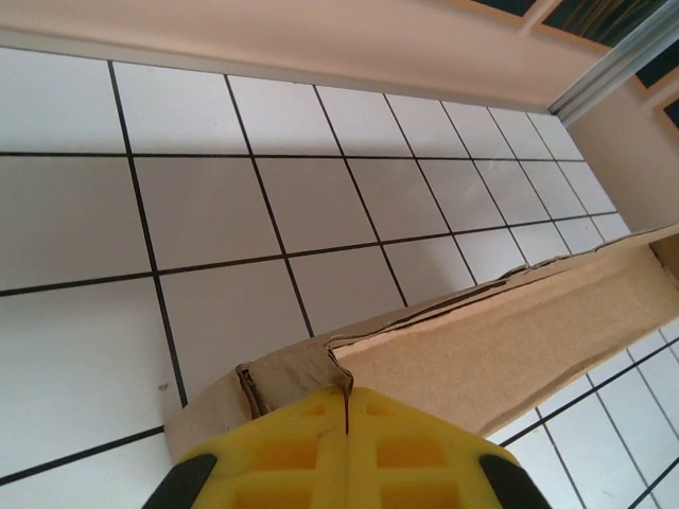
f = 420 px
Q1. Need the camera-distance difference: the spot at <661, 172> minus the spot at <299, 156>.
A1. 27.1 cm

Q2. From where the camera is, is the spot at <664, 140> the more distant one compared to the spot at <494, 17>? (yes/no)
A2. Yes

Q3. How far apart, point to point, are the spot at <661, 172> and the spot at <482, 196>?
A3. 38.8 cm

Q4. does the spot at <313, 427> exceed 15 cm in distance from the camera
(yes/no)
A4. No

Q5. Between the spot at <482, 196> and the spot at <447, 90>, which is further from where the shot was taken?
A5. The spot at <447, 90>

